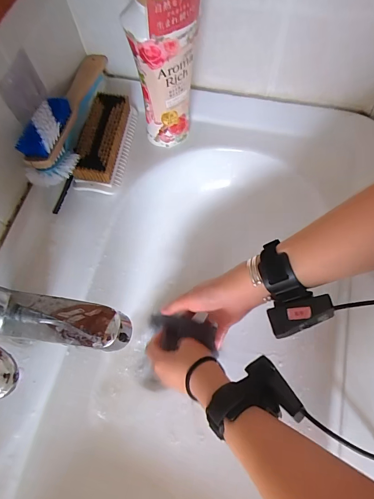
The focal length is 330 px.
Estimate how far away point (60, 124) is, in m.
0.424
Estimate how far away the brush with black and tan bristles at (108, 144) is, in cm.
47.7
